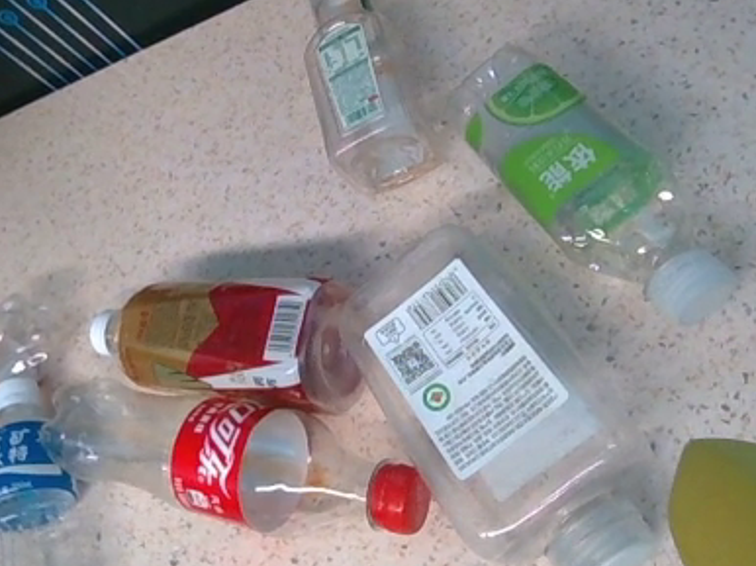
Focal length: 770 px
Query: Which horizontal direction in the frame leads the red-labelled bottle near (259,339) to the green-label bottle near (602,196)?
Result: Right
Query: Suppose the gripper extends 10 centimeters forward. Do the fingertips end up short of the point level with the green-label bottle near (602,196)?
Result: Yes
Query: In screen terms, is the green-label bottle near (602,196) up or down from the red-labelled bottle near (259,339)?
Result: Up
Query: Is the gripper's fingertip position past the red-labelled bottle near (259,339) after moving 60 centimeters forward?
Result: Yes
